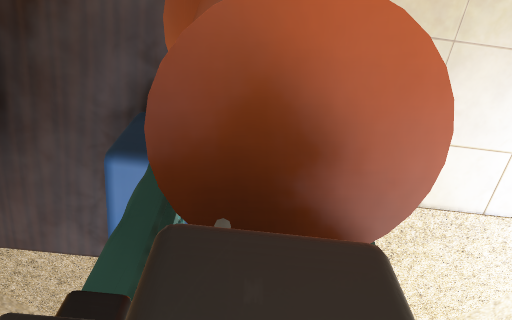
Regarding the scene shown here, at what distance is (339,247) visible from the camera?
0.163 feet

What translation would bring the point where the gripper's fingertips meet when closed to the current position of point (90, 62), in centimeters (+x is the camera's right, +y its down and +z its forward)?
(-16.4, -9.0, 21.1)

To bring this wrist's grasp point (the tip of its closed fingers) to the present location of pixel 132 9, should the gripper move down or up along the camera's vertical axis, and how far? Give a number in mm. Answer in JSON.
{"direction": "up", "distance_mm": 135}

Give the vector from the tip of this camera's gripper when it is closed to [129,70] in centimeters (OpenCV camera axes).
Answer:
(-12.6, -8.3, 21.5)

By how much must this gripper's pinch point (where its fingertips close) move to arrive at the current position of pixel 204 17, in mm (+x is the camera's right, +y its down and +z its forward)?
(-6, -15, -109)

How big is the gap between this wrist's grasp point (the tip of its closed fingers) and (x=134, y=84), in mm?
263

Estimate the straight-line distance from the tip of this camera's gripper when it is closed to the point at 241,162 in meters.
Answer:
0.098

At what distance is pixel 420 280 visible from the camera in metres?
1.673

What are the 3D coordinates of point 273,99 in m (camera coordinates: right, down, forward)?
(0.003, -0.010, 0.066)

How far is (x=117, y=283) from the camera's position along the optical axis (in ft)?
0.260

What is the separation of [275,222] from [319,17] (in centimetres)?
4.0

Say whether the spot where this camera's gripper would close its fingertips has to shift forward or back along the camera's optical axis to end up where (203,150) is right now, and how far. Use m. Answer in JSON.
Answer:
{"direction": "back", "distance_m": 0.099}

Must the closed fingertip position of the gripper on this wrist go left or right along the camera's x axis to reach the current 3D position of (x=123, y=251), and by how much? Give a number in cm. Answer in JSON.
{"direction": "left", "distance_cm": 2.9}

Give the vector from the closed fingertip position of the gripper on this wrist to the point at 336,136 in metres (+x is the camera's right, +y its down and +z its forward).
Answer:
(0.017, 0.003, -0.100)

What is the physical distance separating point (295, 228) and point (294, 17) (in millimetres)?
41

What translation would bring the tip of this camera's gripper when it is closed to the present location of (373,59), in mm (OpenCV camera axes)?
(22, -9, -106)

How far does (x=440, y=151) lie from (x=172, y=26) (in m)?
0.145

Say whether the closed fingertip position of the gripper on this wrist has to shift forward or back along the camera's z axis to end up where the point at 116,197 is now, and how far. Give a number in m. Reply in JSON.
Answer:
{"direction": "forward", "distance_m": 0.154}

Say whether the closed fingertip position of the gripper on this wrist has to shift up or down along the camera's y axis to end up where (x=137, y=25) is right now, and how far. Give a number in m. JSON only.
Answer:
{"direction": "up", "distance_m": 0.122}

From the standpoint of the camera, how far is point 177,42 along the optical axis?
0.061 meters
